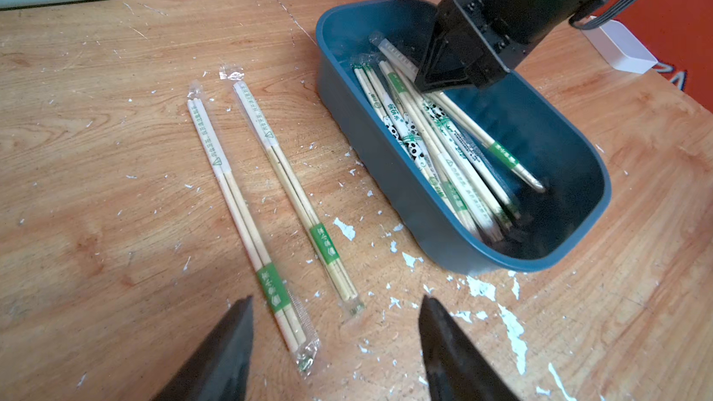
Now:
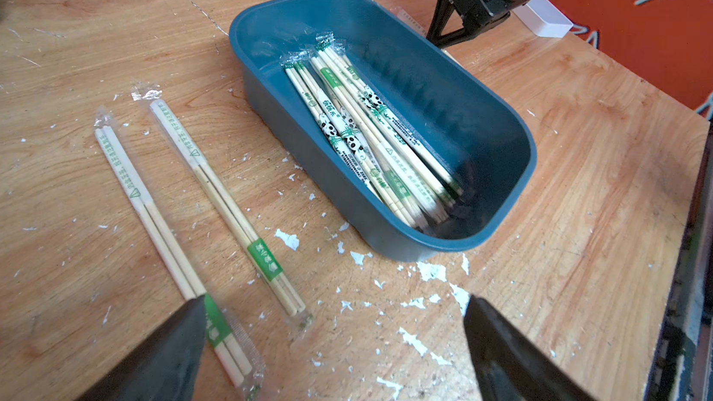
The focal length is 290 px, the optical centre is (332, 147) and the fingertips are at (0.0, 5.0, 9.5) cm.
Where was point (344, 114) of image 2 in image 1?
[407, 120]
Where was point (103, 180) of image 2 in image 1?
[190, 145]
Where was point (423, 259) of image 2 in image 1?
[473, 274]
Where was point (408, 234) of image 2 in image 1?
[471, 242]
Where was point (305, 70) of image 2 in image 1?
[373, 72]
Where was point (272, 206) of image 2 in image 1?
[332, 195]
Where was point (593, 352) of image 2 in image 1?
out of view
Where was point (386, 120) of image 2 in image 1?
[448, 132]
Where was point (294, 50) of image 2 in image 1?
[364, 52]
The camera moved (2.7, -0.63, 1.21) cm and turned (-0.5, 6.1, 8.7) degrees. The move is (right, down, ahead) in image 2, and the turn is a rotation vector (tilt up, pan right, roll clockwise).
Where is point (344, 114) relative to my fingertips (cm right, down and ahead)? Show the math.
In image 1: (407, 120)
Lens distortion: small
Without the rotation = (407, 120) rotated by (0.5, -6.1, -8.7) degrees = (370, 110)
Parallax in x = 370 − 344 = 26 px
Pixels from centre = 370 − 332 = 38 px
Depth = (focal length × move right − pixels from centre × move ahead) / parallax = (290 × 2.7 − 38 × 1.21) / 26 = (783 − 45.98) / 26 = 737.02 / 26 = 28.3 cm
Right of the camera = (x − centre x) × depth / focal length = (344 − 332) × 28.3 / 290 = 1.2 cm
Down from the camera = (y − centre y) × depth / focal length = (114 − 147) × 28.3 / 290 = -3.2 cm
Offset = (right, down, depth) − fingertips = (1.2, -3.2, 28.3) − (0.0, 5.0, 9.5) = (1.2, -8.2, 18.8) cm
Between the fingers? no
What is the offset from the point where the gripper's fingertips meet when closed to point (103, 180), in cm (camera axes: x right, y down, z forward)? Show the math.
In image 1: (190, 145)
Lens distortion: small
Without the rotation = (190, 145) rotated by (0.5, -6.1, -8.7) degrees = (151, 168)
Parallax in x = 151 − 103 = 48 px
Pixels from centre = 151 − 332 = -181 px
Depth = (focal length × move right − pixels from centre × move ahead) / parallax = (290 × 2.7 − (-181) × 1.21) / 48 = (783 − (-219.01)) / 48 = 1002.01 / 48 = 20.9 cm
Right of the camera ≈ -16.6 cm
Down from the camera ≈ 2.2 cm
Offset = (right, down, depth) − fingertips = (-16.6, 2.2, 20.9) − (0.0, 5.0, 9.5) = (-16.6, -2.8, 11.4) cm
Between the fingers? no
